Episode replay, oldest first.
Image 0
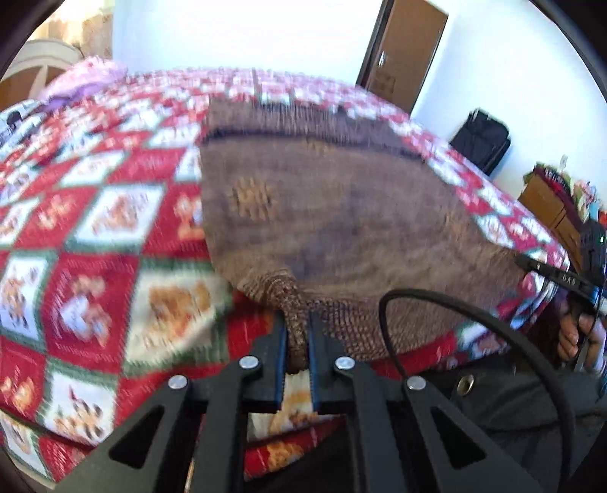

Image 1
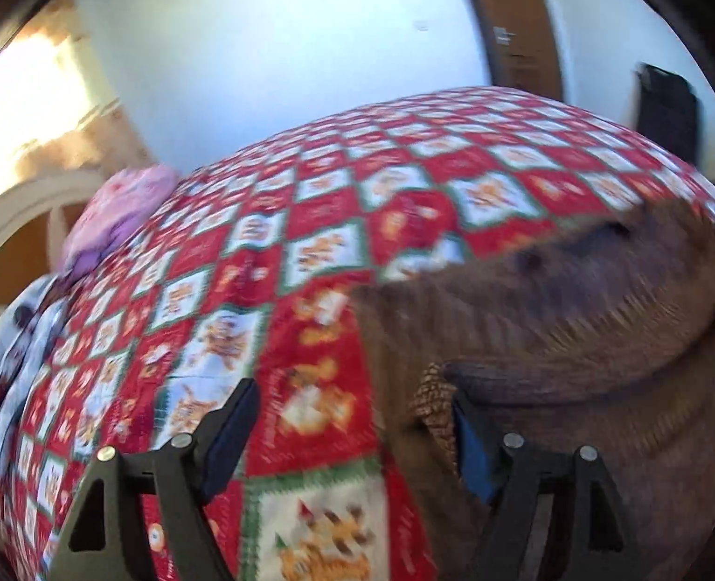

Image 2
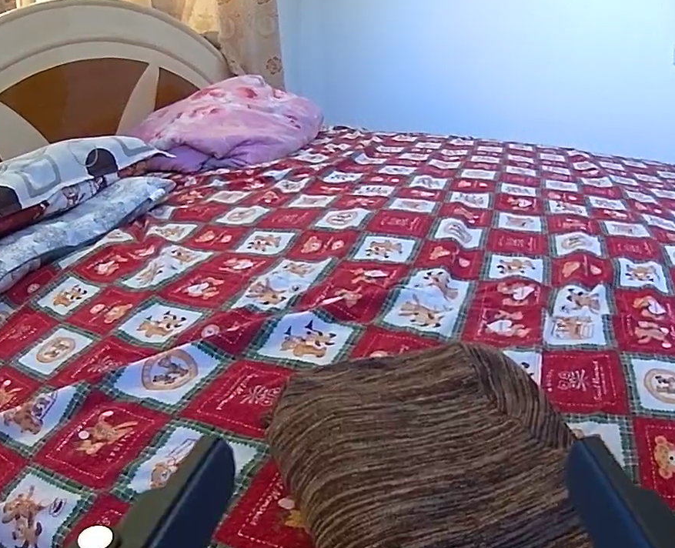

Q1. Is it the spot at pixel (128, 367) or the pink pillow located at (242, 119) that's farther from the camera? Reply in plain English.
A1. I'd go with the pink pillow located at (242, 119).

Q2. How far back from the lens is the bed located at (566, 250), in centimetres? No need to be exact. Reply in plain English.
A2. Somewhere near 65 cm.

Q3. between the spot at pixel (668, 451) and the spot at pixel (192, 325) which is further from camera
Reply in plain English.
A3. The spot at pixel (192, 325) sits farther back.

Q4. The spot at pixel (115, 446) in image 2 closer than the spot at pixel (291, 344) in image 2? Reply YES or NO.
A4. YES.

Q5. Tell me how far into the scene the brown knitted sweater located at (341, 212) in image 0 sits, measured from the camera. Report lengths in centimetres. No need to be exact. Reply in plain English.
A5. Roughly 23 cm from the viewpoint.

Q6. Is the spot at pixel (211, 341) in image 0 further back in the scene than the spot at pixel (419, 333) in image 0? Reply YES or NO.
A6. NO.

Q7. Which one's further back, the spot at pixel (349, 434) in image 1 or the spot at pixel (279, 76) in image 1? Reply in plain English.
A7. I'd go with the spot at pixel (279, 76) in image 1.

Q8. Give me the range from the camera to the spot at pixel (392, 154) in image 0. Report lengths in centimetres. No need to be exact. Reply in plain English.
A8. The spot at pixel (392, 154) in image 0 sits about 37 cm away.

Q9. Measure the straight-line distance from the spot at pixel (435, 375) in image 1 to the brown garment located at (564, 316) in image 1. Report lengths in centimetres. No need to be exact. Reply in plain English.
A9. I'd say 9 cm.

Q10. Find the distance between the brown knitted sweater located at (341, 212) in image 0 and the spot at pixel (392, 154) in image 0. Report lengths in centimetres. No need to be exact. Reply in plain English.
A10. 24 cm

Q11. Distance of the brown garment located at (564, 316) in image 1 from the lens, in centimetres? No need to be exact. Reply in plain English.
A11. Depth: 13 cm.

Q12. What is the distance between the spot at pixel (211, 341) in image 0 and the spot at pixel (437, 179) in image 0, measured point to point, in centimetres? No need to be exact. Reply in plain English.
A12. That's roughly 44 cm.

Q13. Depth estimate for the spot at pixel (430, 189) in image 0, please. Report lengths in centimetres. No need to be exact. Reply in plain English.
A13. 32 cm or so.

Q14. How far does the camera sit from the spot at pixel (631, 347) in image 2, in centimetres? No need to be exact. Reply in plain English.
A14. Roughly 41 cm.

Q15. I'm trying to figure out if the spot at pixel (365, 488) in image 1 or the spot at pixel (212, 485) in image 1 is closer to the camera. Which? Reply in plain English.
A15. I'd say the spot at pixel (212, 485) in image 1.

